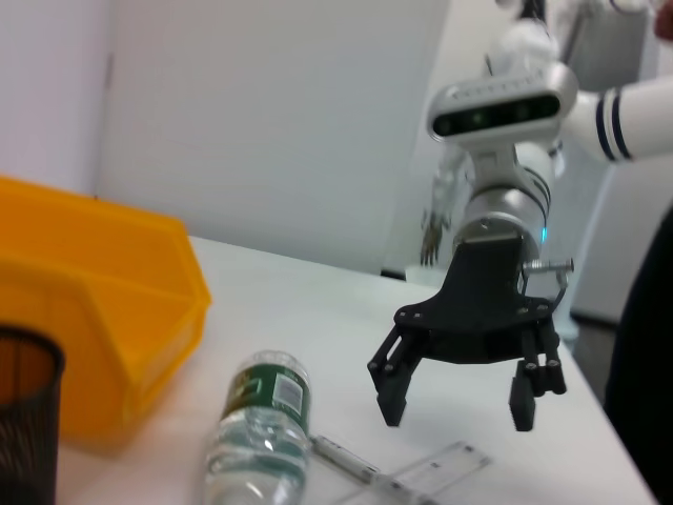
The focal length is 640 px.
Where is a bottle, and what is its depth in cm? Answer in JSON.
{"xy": [258, 455], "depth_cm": 36.1}
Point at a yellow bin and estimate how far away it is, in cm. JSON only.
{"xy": [103, 276], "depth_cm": 52.1}
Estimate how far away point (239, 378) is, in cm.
43.6
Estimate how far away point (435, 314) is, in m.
0.40
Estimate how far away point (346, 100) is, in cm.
80.6
